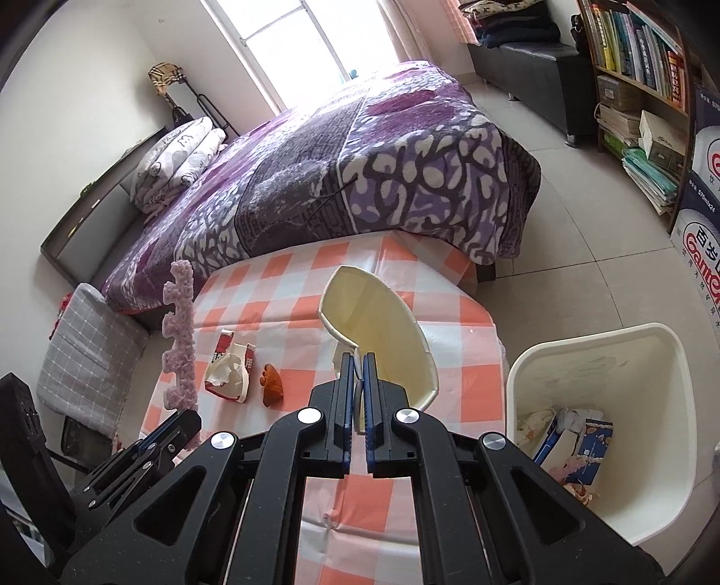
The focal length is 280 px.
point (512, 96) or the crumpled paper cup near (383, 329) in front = The crumpled paper cup near (383, 329).
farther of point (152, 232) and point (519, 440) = Point (152, 232).
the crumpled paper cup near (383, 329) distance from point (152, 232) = 1476 millimeters.
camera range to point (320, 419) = 77 millimeters.
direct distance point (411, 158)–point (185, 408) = 430 millimeters.
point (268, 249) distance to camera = 553 millimeters.
